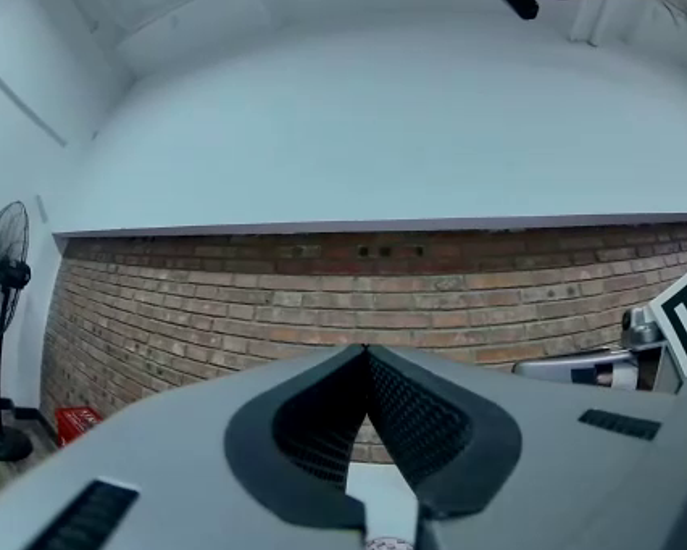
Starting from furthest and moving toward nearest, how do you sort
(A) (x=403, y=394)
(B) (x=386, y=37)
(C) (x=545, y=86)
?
(B) (x=386, y=37)
(C) (x=545, y=86)
(A) (x=403, y=394)

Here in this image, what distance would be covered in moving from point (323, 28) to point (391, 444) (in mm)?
2078

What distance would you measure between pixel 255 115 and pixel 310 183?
1.878ft

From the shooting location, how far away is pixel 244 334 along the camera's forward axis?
899mm

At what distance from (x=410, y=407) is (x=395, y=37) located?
172.1 centimetres

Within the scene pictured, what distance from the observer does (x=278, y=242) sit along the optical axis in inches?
37.97

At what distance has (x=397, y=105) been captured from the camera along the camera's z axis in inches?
33.17

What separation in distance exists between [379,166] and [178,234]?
92.4 cm

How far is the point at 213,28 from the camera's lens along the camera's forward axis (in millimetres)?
1287

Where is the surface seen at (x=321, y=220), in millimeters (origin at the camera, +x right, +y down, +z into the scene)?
(-73, -177, 781)

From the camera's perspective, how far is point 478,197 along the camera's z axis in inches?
26.89

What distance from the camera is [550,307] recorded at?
0.676 m

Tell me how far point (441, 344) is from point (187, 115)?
1.765 metres

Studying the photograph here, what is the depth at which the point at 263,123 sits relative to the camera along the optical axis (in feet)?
3.186

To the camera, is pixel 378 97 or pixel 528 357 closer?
pixel 528 357

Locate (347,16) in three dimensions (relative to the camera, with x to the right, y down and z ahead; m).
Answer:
(-0.032, -1.861, 1.167)

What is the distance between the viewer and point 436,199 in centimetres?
71.4

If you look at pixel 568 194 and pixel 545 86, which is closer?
pixel 568 194

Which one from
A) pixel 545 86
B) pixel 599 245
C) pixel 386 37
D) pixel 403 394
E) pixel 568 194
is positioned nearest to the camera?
pixel 403 394

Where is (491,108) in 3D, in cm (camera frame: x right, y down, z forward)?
(61.9, -68.3, 75.0)

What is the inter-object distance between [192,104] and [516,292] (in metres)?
1.982

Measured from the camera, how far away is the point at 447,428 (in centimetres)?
6.7

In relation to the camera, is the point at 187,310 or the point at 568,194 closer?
the point at 568,194
